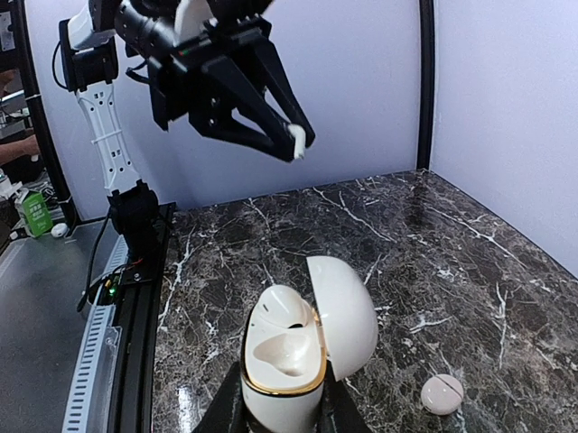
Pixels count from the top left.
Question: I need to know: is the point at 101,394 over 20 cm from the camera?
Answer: Yes

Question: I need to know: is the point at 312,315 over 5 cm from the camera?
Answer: Yes

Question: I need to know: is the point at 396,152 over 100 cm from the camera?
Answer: No

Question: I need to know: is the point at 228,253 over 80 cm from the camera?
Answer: No

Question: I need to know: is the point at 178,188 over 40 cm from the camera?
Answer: Yes

